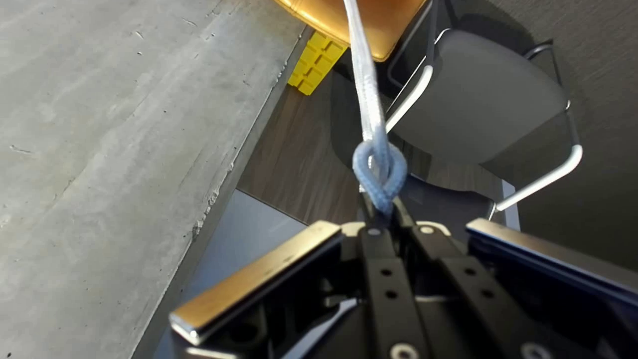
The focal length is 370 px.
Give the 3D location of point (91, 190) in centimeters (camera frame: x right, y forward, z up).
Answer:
(-25.0, 40.5, -1.2)

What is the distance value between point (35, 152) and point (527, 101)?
1330 mm

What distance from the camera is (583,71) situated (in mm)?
1618

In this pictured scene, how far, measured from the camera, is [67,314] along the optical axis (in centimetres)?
34.6

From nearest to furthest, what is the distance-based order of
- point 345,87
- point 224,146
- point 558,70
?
1. point 224,146
2. point 558,70
3. point 345,87

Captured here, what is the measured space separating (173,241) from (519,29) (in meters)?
1.68

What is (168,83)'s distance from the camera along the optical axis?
1.713 feet

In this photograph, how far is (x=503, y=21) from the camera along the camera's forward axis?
5.057 feet

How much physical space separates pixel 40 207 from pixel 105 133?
0.11 meters

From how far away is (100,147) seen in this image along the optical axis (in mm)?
432

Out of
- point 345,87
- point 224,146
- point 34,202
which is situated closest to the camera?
point 34,202

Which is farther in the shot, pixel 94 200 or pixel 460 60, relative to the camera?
pixel 460 60

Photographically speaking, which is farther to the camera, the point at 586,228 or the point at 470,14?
the point at 586,228

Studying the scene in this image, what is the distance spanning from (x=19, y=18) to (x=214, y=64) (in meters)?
0.24

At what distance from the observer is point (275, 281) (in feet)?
0.33

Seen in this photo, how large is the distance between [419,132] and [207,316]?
1487 mm

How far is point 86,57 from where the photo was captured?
1.571ft

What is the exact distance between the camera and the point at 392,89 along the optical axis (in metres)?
1.82

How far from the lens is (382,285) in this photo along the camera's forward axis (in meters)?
0.09

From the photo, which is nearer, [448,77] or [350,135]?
[448,77]

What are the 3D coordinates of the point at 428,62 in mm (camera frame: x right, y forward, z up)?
(335, 1112, 358)

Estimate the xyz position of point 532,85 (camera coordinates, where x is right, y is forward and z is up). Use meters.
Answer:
(0.699, 1.194, 0.310)

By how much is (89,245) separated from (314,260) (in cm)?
35.9
